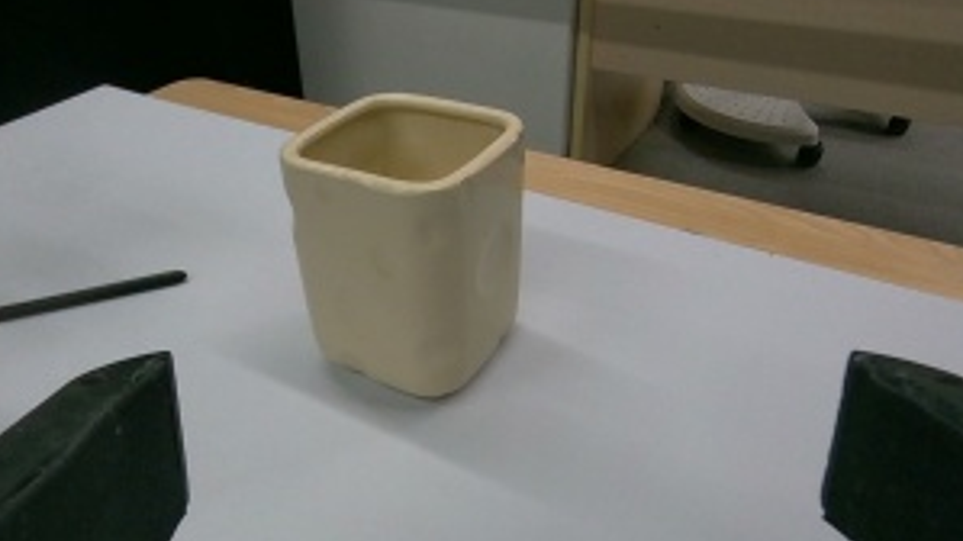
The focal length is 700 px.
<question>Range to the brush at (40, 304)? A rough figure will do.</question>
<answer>38 centimetres</answer>
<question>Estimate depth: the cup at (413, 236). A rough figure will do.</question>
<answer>25 centimetres</answer>
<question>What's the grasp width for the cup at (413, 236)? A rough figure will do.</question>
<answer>9 centimetres</answer>
